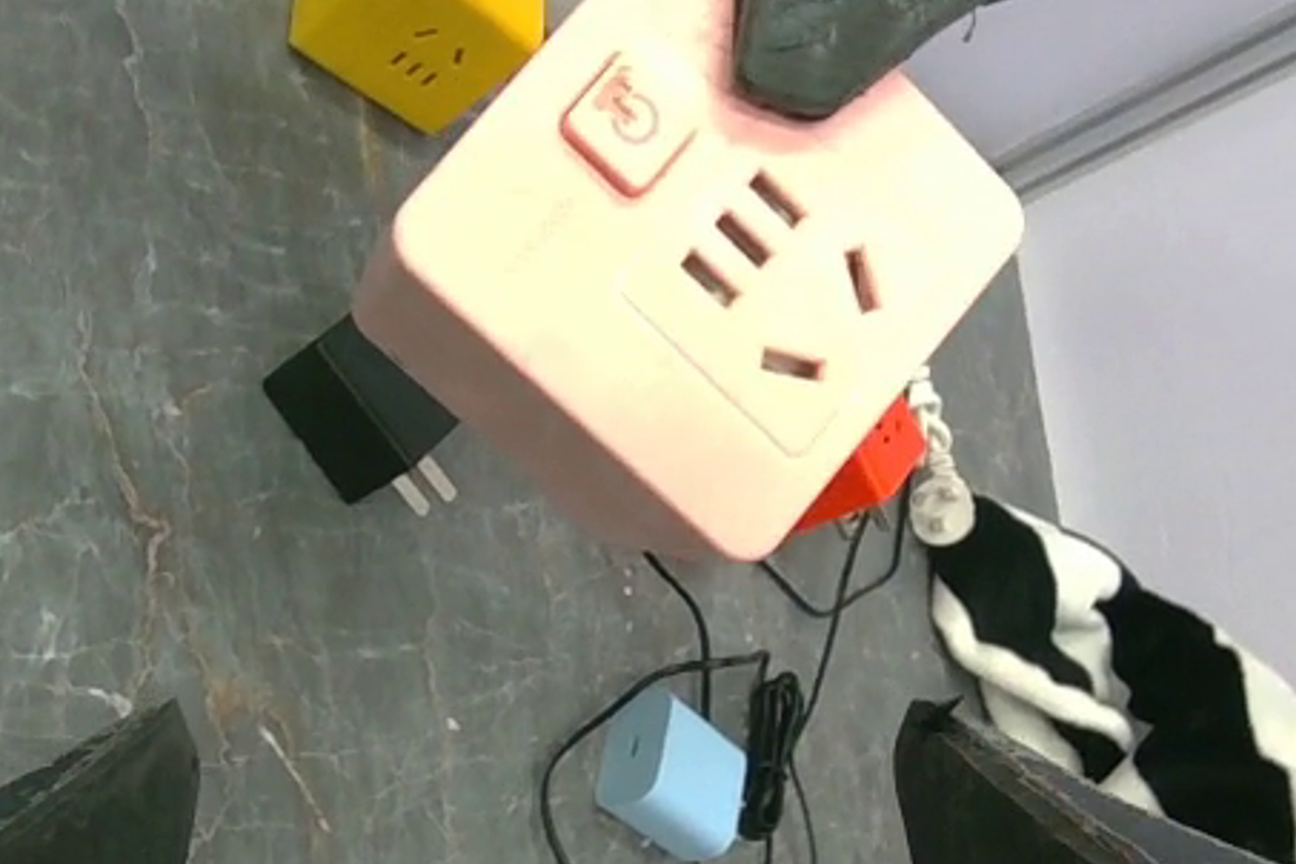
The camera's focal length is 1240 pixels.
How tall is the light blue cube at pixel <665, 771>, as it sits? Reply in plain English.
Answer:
It stands 0.027 m high.
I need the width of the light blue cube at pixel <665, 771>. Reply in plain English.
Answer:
That'd be about 0.051 m.
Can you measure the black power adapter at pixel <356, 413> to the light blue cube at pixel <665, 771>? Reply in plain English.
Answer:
The distance is about 0.148 m.
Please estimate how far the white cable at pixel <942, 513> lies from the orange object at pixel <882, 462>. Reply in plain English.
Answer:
0.135 m or so.
